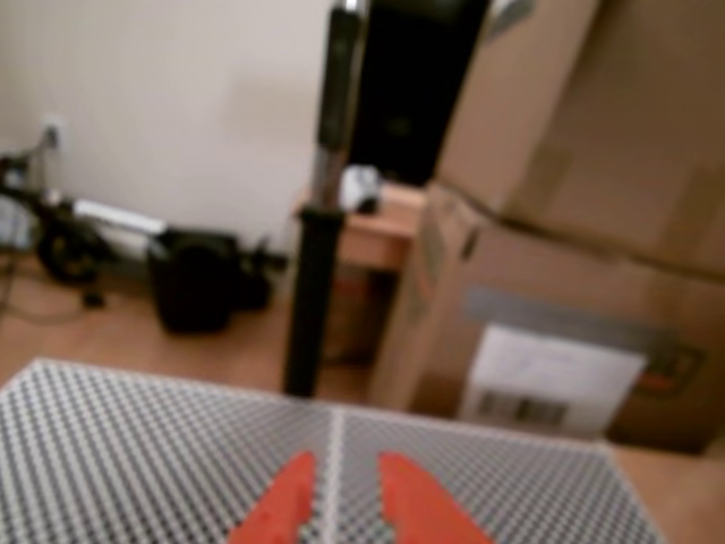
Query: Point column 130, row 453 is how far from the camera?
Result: ~277 mm
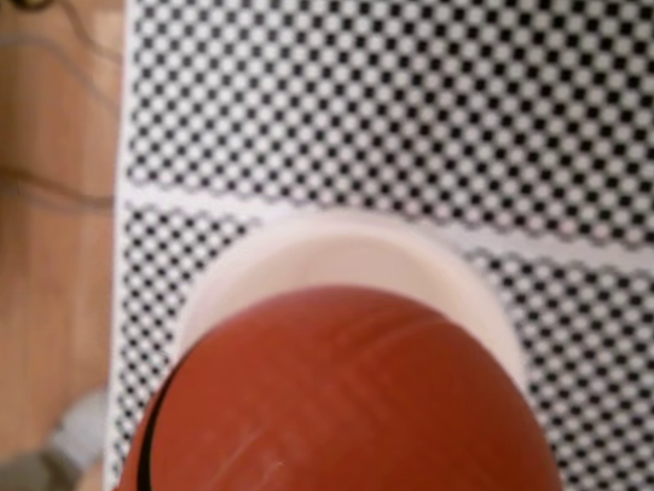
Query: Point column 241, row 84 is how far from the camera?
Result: ~193 mm
